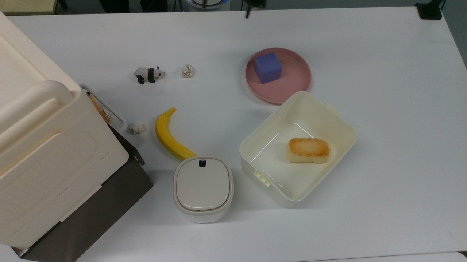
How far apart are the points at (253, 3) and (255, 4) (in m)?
0.011
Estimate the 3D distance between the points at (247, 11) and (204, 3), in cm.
9.1
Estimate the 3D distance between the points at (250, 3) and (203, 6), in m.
0.101
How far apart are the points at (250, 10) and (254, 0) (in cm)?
2.6
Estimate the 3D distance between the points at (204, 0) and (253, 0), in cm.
9.9
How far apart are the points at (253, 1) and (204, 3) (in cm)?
10.2
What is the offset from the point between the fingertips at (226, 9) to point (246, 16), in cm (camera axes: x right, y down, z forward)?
4.3, 1.8, -0.5
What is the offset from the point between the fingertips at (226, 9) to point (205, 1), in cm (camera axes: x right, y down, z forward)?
-4.2, -0.8, -2.1
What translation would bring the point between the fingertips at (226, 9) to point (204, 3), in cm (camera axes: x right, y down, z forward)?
-4.4, -0.4, -2.1
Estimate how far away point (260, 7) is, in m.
0.644
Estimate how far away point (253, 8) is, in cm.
65.3
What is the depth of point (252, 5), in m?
0.645
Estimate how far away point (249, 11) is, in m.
0.664
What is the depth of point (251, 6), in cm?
64.8
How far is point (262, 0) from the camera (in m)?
0.626
